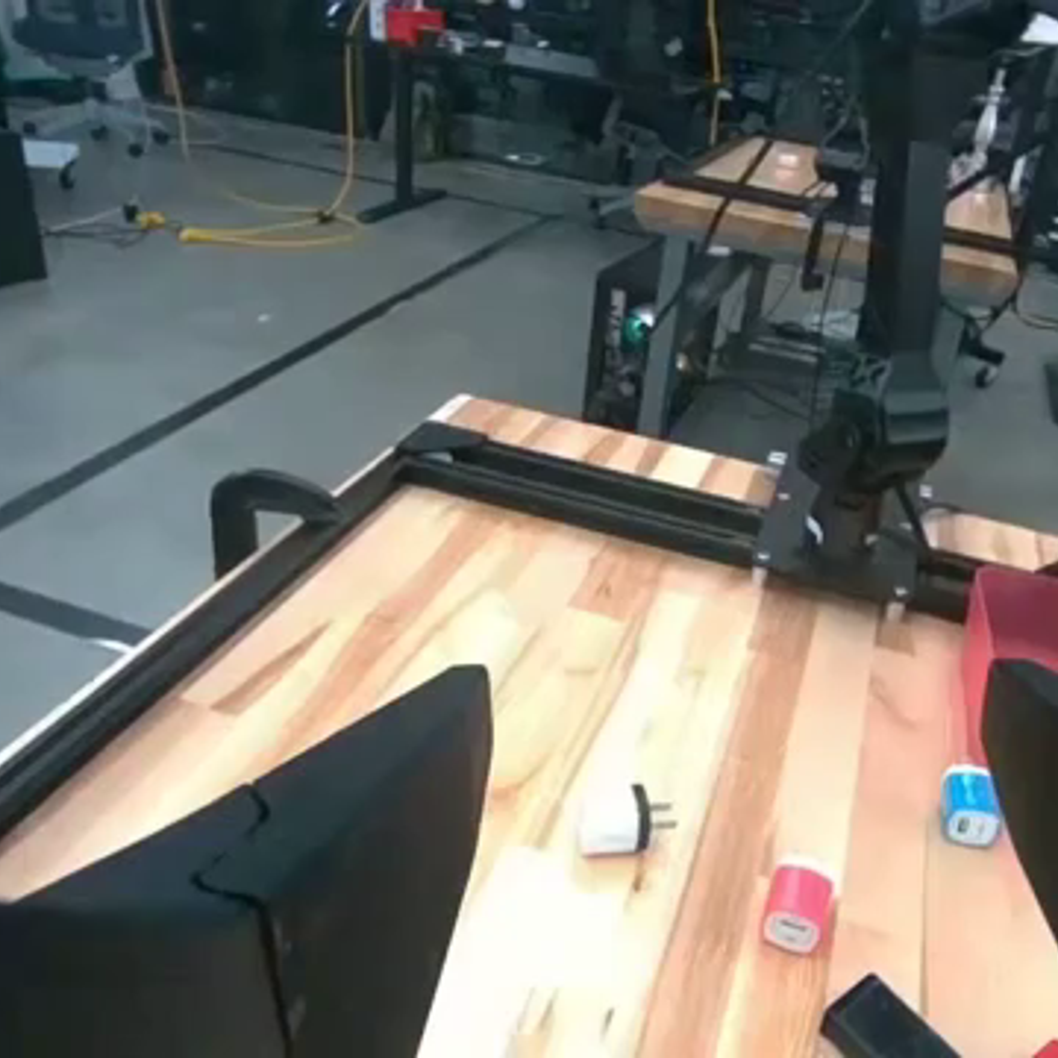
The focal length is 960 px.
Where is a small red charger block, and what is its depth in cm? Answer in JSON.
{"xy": [797, 906], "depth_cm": 46.0}
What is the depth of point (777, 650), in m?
0.688
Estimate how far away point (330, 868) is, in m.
0.066
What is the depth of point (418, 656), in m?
0.630
